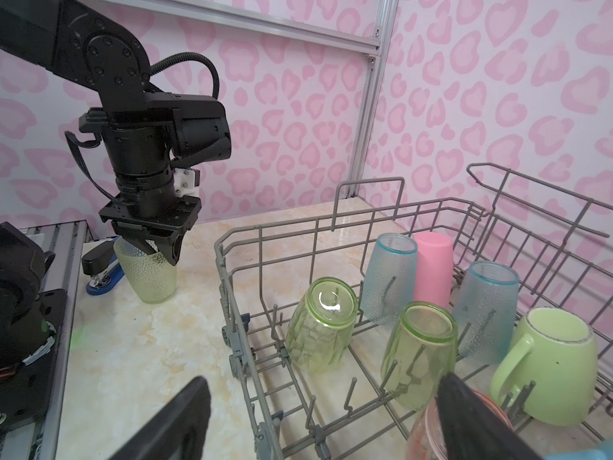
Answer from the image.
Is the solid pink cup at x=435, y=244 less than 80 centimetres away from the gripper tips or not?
yep
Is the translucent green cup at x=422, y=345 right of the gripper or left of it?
right
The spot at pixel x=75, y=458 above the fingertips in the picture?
nope
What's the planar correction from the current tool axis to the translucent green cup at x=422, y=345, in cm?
right 10.9 centimetres, down 13.2 centimetres
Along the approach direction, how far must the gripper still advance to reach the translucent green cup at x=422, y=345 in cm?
14.1 centimetres
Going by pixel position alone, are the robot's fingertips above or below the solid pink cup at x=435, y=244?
below
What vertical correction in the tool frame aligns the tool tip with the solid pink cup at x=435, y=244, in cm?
down 10.2 centimetres
